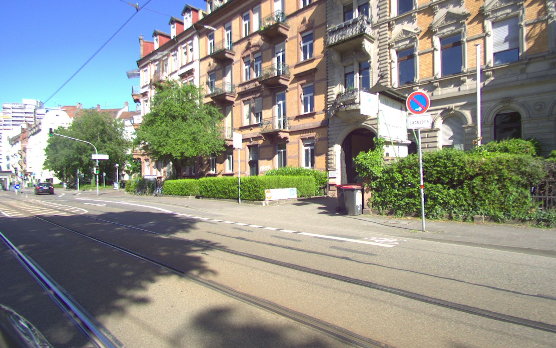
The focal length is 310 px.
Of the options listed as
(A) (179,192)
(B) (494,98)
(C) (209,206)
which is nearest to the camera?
(B) (494,98)

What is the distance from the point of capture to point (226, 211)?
1591 cm

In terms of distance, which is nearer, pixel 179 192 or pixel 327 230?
pixel 327 230

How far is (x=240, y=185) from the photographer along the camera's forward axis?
17.1 m

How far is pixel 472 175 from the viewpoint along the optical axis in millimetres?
9133

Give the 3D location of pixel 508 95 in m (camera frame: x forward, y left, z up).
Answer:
(13.52, -9.93, 3.30)

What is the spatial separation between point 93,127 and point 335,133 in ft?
156

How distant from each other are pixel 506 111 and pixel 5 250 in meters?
18.2

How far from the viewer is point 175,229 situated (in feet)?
32.7

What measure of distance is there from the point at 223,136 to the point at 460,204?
2146 cm

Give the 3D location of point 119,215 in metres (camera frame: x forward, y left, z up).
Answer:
(14.60, 7.35, -1.89)

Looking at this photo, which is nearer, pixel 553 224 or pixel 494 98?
pixel 553 224

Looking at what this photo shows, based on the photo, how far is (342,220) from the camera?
36.8ft

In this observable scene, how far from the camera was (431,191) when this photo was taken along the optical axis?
996 cm

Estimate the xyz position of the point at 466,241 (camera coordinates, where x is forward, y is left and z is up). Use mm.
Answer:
(7249, -4358, -1510)

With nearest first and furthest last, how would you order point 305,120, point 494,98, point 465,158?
1. point 465,158
2. point 494,98
3. point 305,120

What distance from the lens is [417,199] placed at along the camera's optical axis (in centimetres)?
1027

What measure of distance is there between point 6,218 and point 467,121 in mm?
21814

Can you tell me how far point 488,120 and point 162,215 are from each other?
15.2 meters

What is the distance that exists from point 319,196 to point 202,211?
24.8 ft

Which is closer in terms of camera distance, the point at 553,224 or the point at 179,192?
the point at 553,224

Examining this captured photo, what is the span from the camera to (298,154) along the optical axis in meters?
21.8

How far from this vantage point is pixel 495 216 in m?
8.81
